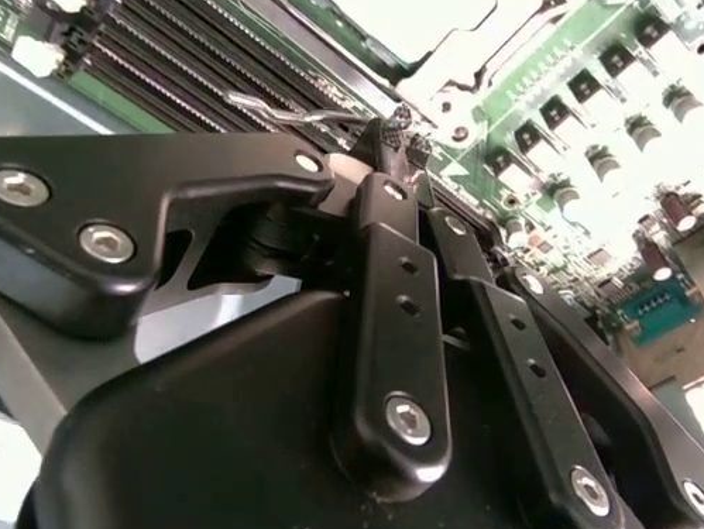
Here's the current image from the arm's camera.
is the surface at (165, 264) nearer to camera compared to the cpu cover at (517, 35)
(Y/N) Y
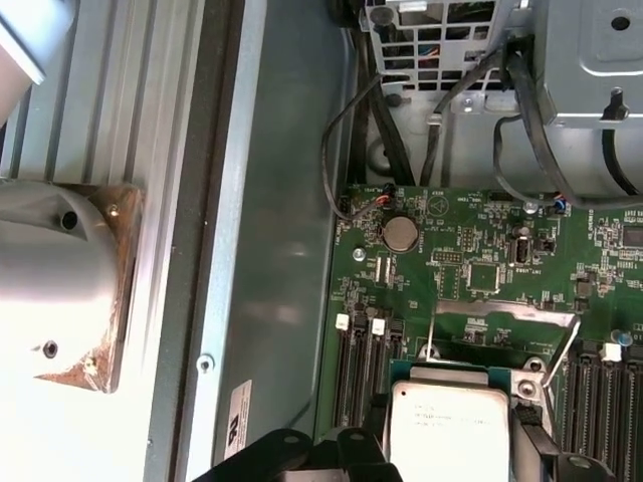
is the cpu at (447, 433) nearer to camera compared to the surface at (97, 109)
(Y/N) Y
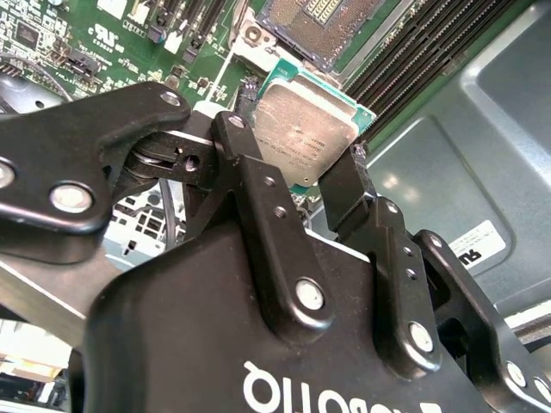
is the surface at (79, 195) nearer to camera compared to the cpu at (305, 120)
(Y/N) Y
